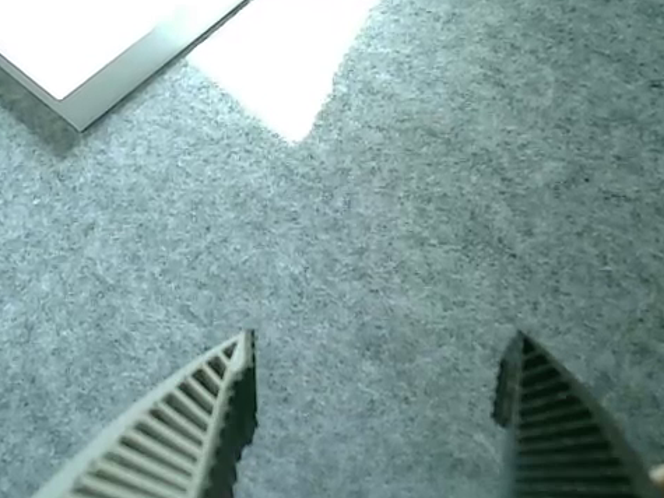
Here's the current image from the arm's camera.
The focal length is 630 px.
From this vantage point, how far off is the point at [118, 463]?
9.2 cm
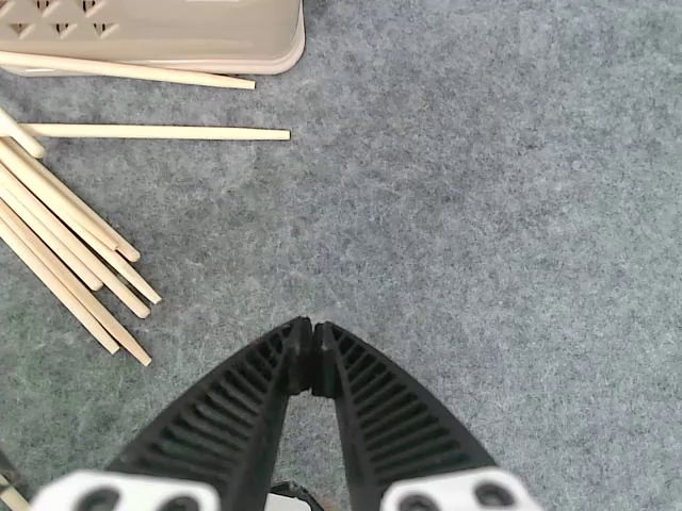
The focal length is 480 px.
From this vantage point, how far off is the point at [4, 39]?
19.5 cm
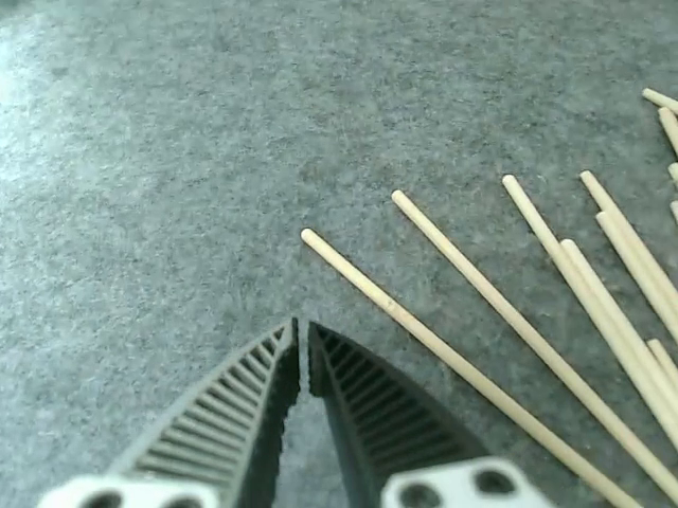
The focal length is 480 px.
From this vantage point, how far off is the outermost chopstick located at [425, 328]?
18.4 cm
